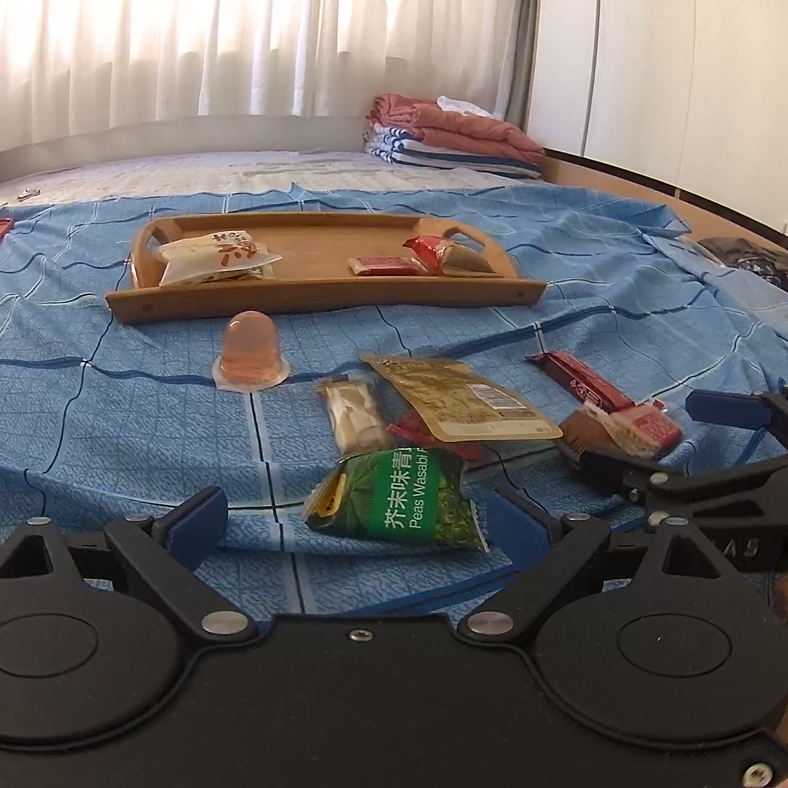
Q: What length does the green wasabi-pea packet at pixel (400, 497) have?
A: approximately 6.0 cm
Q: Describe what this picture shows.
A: A black gripper faces a bed covered with a blue patterned cloth, on which snack packets, a jelly-like dome-shaped cup and a wooden tray are laid out.
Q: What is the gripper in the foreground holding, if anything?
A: Nothing
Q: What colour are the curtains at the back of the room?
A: White
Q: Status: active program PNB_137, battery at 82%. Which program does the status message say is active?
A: The active program is PNB_137.
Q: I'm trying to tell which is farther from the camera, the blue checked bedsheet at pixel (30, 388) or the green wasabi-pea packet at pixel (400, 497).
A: the blue checked bedsheet
